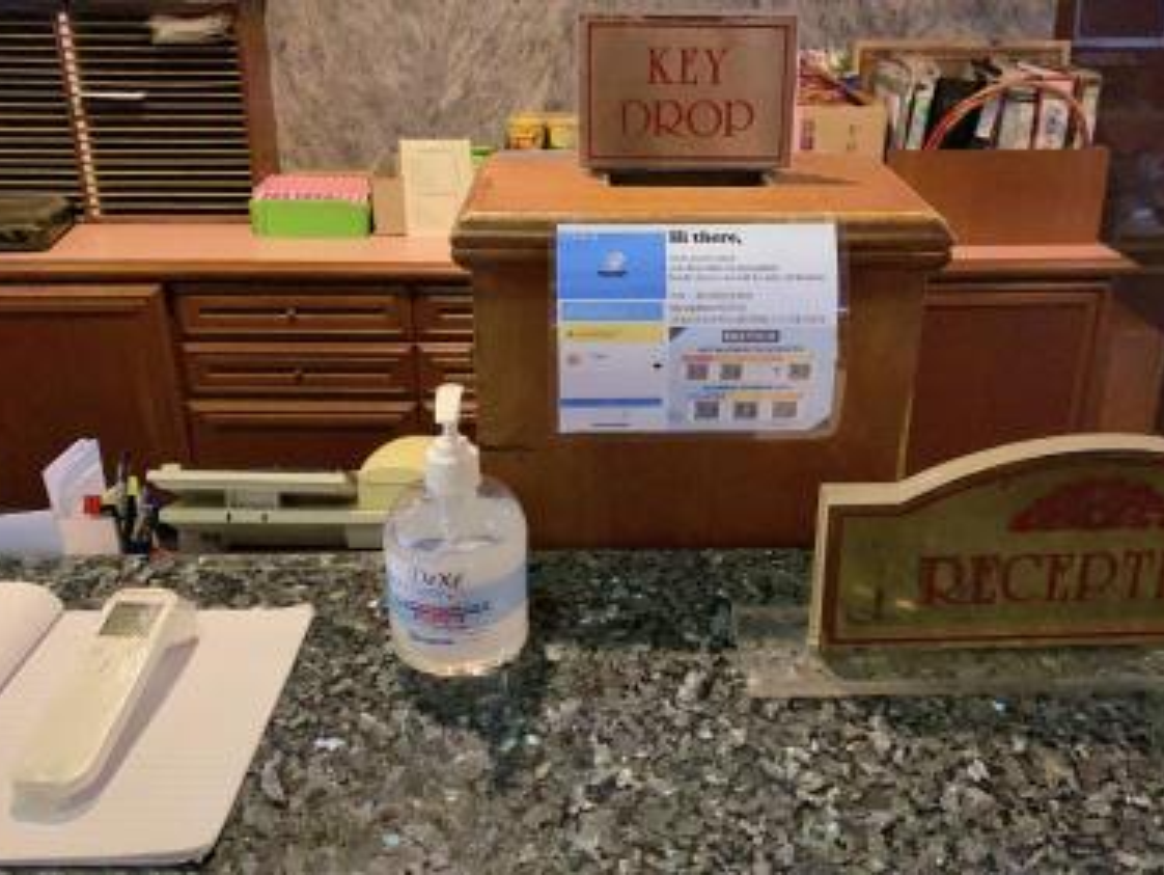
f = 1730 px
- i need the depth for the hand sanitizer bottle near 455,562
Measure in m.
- 1.103 m
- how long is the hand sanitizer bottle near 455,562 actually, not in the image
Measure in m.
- 0.188 m
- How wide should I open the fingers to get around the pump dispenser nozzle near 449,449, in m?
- 0.032 m
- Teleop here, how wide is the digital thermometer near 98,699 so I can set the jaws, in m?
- 0.046 m
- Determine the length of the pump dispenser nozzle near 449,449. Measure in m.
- 0.070 m
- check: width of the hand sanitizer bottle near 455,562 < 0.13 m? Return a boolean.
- true
